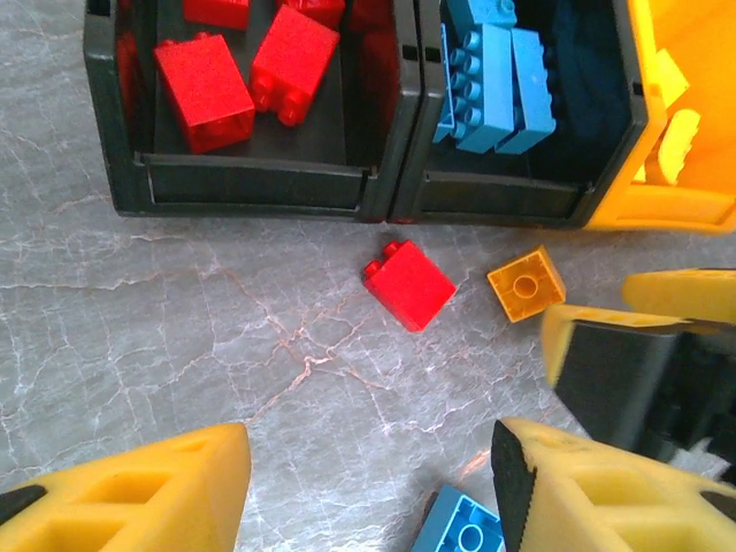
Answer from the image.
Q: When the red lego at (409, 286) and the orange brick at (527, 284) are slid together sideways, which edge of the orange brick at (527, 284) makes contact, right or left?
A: Left
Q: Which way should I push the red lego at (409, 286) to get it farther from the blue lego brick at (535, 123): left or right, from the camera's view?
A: Left
